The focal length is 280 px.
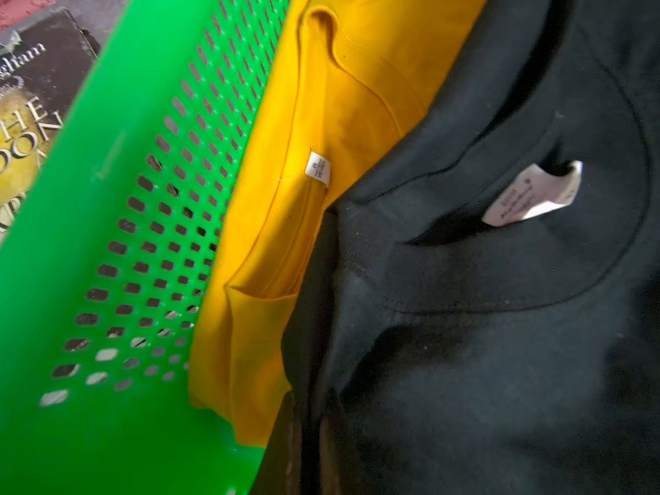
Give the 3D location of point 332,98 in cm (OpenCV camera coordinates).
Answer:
(0.1, -8.3, 16.5)

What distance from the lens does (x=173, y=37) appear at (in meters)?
0.092

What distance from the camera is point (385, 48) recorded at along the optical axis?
0.554 ft

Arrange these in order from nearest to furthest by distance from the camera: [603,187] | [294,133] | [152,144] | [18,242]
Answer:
[18,242], [152,144], [603,187], [294,133]

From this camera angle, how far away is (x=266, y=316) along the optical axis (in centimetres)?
12.9

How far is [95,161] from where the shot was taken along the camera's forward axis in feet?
0.246

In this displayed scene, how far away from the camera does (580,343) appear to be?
0.328 feet

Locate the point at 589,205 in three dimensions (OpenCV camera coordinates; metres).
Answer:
(0.096, -0.015, 0.111)

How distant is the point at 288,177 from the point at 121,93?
0.274 ft

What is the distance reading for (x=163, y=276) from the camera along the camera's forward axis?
107mm

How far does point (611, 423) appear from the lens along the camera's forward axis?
0.318 feet

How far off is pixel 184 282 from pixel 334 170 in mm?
97

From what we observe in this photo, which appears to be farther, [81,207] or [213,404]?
[213,404]

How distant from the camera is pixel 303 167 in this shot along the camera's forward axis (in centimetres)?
15.5

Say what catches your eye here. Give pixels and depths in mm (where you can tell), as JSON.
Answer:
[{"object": "green mesh basket", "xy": [45, 342]}, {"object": "mustard t-shirt", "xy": [303, 215], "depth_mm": 151}, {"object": "black t-shirt", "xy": [517, 300]}]

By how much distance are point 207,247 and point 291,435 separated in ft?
0.288

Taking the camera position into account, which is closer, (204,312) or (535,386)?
(535,386)
